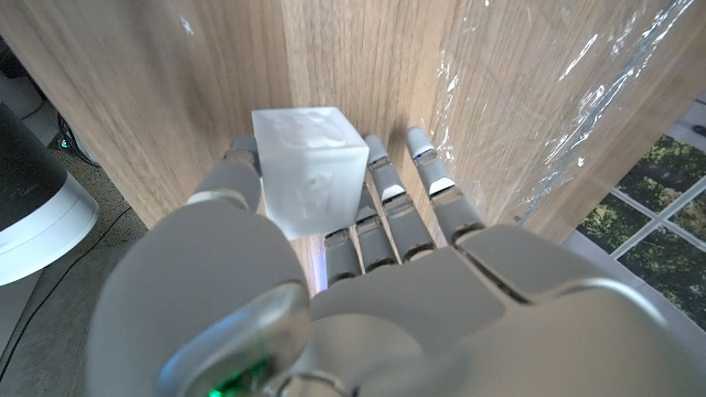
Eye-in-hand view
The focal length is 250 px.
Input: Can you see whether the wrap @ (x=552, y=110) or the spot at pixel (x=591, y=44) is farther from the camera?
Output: the wrap @ (x=552, y=110)
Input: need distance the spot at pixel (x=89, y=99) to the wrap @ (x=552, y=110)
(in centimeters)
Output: 36.8 cm
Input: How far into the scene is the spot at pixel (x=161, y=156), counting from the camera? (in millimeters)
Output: 140 mm
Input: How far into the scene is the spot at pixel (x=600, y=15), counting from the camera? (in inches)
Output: 8.0 in
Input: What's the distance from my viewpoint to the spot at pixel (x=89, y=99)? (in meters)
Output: 0.114 m
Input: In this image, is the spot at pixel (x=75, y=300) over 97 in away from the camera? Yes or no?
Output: no
